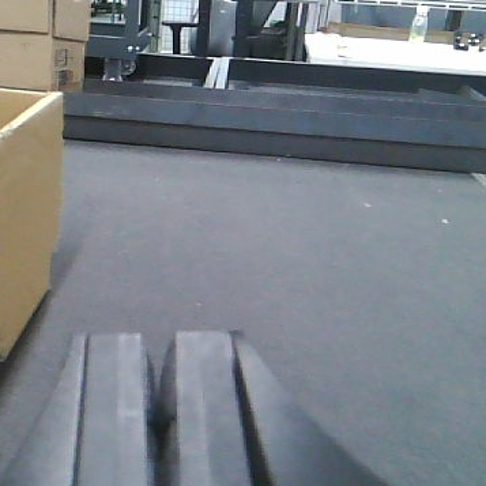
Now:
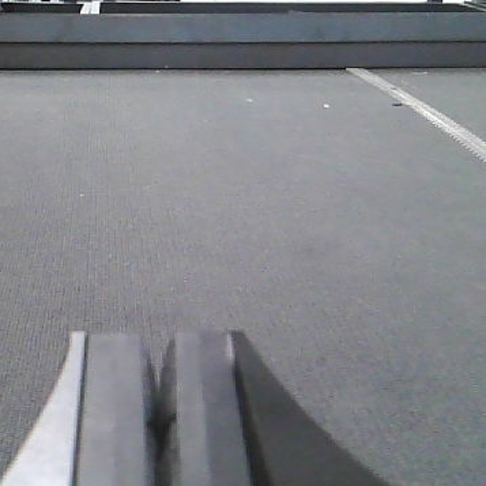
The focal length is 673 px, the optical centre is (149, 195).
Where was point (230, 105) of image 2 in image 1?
[347, 209]
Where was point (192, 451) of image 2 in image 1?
moved
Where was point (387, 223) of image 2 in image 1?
out of view
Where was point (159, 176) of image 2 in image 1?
[271, 290]
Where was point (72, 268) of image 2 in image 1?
hidden
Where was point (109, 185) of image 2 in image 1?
[224, 296]
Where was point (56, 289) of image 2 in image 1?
hidden
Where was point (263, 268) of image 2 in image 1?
[360, 415]
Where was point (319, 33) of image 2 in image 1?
[445, 136]
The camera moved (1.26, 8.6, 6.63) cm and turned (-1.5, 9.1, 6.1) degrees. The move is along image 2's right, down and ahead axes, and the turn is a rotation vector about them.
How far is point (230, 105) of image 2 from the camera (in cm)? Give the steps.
In image 1: (347, 209)
Lens distortion: small
With the camera's turn undone = (347, 209) rotated by (1.5, -9.1, -6.1) degrees = (235, 176)
Disparity in y = 176 - 105 = 71 px
Pixels from centre = 176 - 195 = -19 px
Depth = (focal length * move down - pixels from centre * move ahead) / disparity = (673 * 8.6 - (-19) * 6.63) / 71 = (5787.8 - (-125.97)) / 71 = 5913.77 / 71 = 83.3 cm
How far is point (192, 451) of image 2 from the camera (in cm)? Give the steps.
In image 1: it moved, so can't triangulate
Depth by eye ~ 8.5 cm
